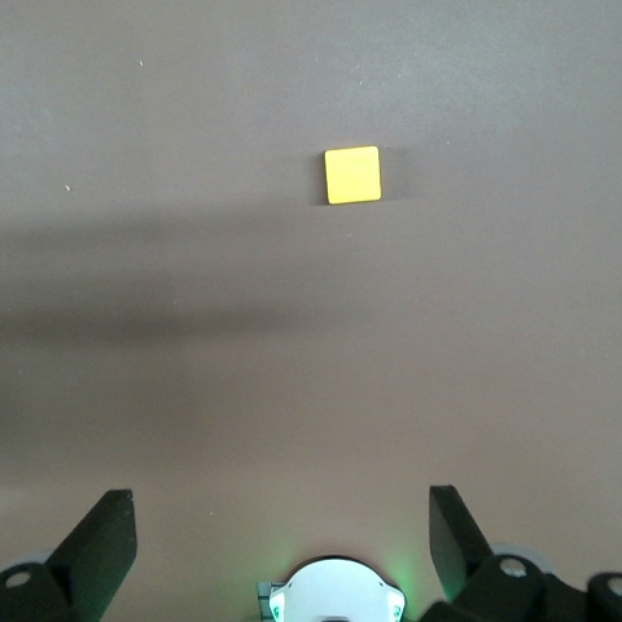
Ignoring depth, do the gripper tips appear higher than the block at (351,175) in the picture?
No.
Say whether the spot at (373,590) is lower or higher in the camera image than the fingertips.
In the camera image, the spot at (373,590) appears lower than the fingertips.
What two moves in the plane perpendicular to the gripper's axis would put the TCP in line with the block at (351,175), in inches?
In the gripper's frame, pointing the fingers straight at the block at (351,175) calls for a shift of 1.9 in to the right and 6.1 in up.
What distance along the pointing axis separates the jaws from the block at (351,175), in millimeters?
Around 343 mm to go.
